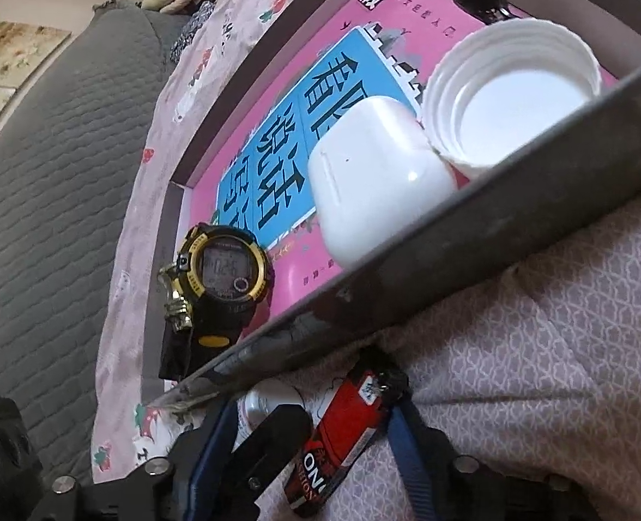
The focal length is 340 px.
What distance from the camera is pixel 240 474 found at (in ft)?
0.312

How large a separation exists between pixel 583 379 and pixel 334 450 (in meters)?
0.086

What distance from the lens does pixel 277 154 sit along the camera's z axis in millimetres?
189

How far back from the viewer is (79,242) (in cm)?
66.7

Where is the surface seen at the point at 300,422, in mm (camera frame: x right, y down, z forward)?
(-8, 64, 121)

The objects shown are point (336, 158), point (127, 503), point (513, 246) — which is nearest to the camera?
point (127, 503)

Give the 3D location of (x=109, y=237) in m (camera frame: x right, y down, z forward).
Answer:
(-0.525, -0.077, 0.719)

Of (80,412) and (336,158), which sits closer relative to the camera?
(336,158)

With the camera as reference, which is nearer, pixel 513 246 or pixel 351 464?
pixel 513 246

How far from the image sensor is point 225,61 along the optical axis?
1.303 ft

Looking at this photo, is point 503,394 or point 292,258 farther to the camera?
point 292,258

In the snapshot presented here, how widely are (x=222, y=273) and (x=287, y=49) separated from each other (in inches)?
7.49

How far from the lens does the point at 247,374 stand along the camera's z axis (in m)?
0.131

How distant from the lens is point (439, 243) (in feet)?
0.213

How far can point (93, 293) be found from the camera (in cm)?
63.9

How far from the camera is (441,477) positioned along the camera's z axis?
64mm

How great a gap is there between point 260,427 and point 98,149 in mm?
1015

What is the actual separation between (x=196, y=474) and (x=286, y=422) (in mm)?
57

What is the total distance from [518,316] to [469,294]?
0.015m

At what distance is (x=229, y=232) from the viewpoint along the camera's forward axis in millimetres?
147

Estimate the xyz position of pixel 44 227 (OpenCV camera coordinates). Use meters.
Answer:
(-0.681, -0.116, 0.623)

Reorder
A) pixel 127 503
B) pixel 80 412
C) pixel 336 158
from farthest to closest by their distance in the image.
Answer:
pixel 80 412
pixel 336 158
pixel 127 503
